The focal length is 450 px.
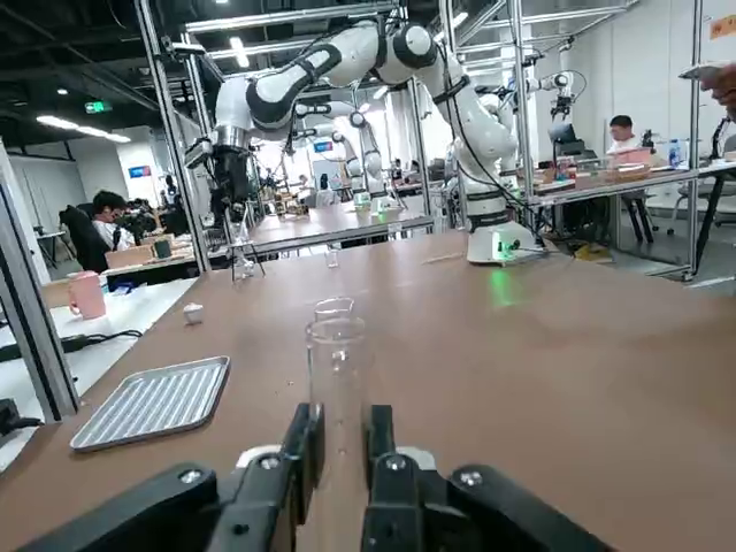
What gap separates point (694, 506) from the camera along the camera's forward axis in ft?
1.256

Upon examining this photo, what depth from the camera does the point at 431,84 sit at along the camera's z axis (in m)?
1.140

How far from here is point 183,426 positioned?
635mm

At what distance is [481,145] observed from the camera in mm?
1178

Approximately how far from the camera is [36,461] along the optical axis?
2.022 feet

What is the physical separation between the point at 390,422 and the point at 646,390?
55.8cm

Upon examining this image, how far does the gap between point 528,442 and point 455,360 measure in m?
0.238

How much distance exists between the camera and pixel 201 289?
1592 millimetres

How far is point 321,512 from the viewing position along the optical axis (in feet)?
0.453

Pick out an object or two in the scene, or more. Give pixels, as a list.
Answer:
- clear test tube (335, 378)

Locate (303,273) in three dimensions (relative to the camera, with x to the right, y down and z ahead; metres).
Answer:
(-0.238, -0.033, 1.586)

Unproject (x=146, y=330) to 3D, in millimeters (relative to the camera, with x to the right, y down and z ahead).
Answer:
(-595, 129, 1182)

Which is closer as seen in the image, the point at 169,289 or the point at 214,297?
the point at 214,297

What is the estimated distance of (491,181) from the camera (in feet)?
4.150

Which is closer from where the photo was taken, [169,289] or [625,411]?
[625,411]

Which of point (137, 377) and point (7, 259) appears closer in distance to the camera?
point (7, 259)

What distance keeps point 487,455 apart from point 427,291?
0.674 m

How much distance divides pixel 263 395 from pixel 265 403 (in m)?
0.028
